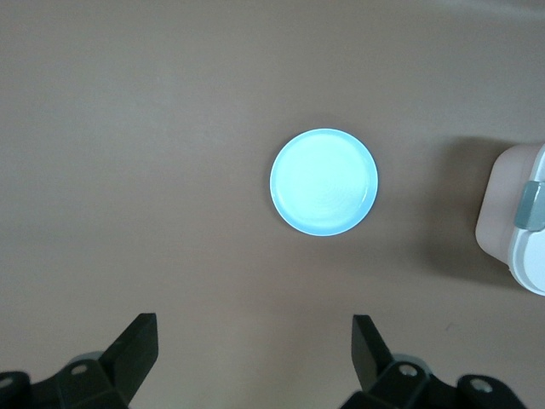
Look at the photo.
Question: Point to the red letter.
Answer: Not in this picture.

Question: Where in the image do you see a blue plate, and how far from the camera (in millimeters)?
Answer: (x=324, y=181), 582 mm

